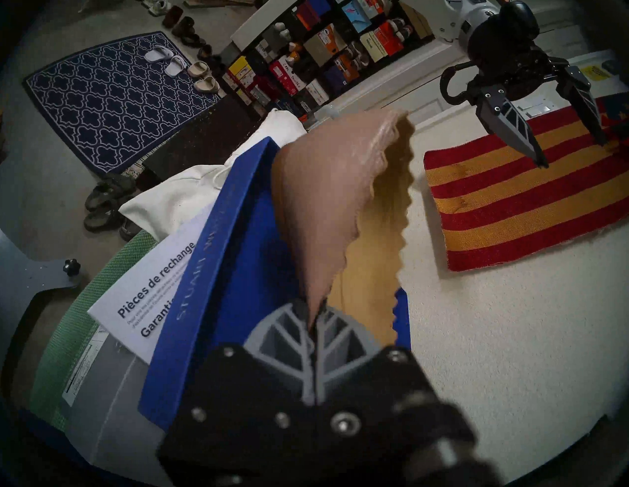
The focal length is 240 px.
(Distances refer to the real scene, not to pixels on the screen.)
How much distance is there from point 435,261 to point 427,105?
1.256 m

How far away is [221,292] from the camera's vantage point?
5.34 inches

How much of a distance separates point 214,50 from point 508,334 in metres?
2.641

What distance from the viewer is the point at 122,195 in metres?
0.945

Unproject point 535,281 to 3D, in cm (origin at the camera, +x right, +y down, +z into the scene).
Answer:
(33.0, 5.7, 31.0)

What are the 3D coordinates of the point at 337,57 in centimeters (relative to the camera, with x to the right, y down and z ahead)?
(16.5, -132.9, 155.8)

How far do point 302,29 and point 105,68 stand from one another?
50.62 inches

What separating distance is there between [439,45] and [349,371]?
1793mm

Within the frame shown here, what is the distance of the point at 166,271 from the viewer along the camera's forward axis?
0.118m

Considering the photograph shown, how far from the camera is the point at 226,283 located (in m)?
0.141

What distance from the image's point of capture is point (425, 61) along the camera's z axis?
3.883 feet

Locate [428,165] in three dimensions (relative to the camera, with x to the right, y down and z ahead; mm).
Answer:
(275, -186, 555)

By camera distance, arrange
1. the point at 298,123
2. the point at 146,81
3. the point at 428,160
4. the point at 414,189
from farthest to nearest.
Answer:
the point at 146,81 → the point at 414,189 → the point at 428,160 → the point at 298,123

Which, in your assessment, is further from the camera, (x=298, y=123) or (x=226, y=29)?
(x=226, y=29)

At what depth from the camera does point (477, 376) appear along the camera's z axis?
290mm

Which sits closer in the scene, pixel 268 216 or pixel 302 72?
pixel 268 216

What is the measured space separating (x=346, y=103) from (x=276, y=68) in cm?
67.1

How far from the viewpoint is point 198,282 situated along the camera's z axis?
0.348 ft

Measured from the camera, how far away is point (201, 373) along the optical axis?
0.214 feet

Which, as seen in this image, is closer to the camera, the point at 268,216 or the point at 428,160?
the point at 268,216

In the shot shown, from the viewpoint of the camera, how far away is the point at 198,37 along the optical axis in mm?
1659

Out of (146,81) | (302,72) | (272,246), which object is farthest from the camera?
(302,72)

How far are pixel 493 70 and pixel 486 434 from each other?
0.421 metres
